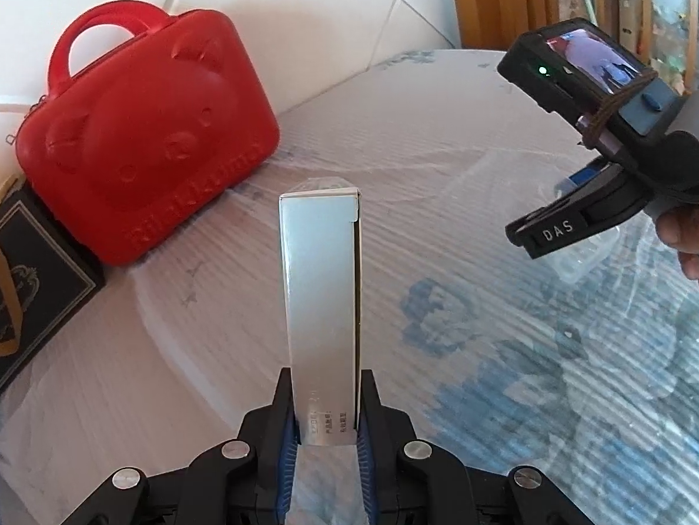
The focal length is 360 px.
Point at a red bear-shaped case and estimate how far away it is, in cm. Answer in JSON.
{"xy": [147, 143], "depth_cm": 32.7}
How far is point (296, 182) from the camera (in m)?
0.431
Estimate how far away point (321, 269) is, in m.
0.081
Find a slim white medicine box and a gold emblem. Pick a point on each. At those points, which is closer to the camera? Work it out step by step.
Slim white medicine box: pixel (321, 296), depth ≈ 8.2 cm
Gold emblem: pixel (26, 283), depth ≈ 33.5 cm
Depths: 8.2 < 33.5
Answer: slim white medicine box
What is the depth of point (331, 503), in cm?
20.3
